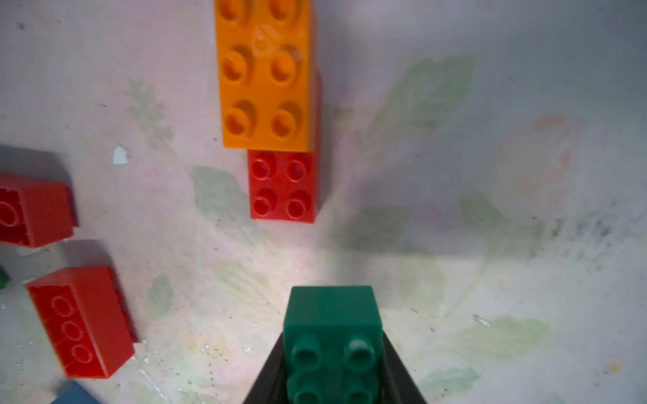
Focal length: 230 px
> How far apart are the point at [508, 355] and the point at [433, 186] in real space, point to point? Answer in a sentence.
The distance of the point at [508, 355] from the point at [433, 186] is about 11.1 centimeters.
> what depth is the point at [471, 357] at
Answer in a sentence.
The range from the camera to the point at [471, 357] is 14.2 centimeters.
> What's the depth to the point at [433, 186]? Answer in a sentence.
From the viewpoint of this photo, the point at [433, 186] is 11.9 centimeters away.
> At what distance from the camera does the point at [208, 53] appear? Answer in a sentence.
Relative to the camera, the point at [208, 53] sits at a depth of 11.5 centimeters.
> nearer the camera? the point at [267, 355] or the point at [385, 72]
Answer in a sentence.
In the depth comparison of the point at [267, 355] and the point at [385, 72], the closer one is the point at [385, 72].
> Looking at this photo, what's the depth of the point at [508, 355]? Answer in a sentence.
From where the picture was taken, the point at [508, 355] is about 13.9 centimeters away.
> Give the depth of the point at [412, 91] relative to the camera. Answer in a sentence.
In camera coordinates, the point at [412, 91] has a depth of 11.0 centimeters.
